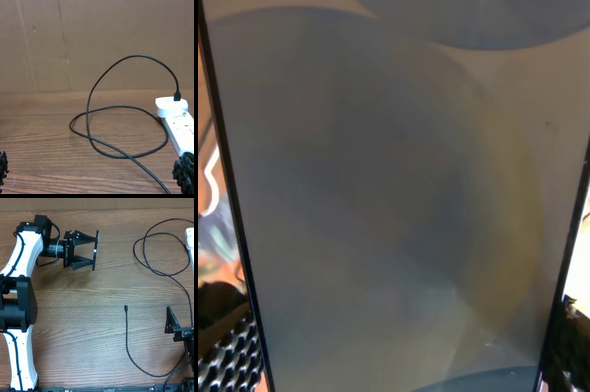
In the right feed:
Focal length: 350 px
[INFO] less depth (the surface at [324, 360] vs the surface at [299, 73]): the surface at [299, 73]
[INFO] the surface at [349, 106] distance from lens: 0.068 metres
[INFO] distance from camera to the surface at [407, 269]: 0.082 metres
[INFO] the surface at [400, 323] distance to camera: 0.087 metres
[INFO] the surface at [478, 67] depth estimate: 0.066 metres
